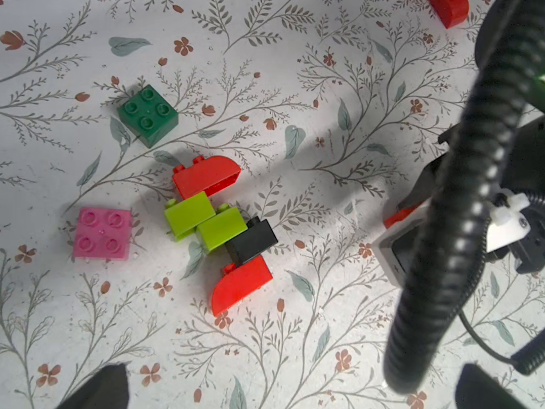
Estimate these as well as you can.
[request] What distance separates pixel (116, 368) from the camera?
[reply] 9.5 cm
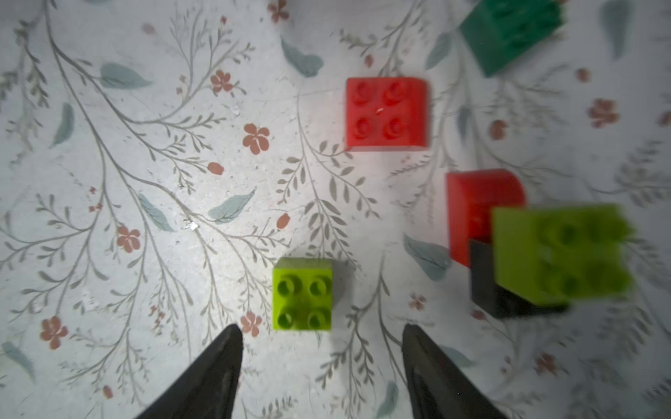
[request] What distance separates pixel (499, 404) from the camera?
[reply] 14.8 cm
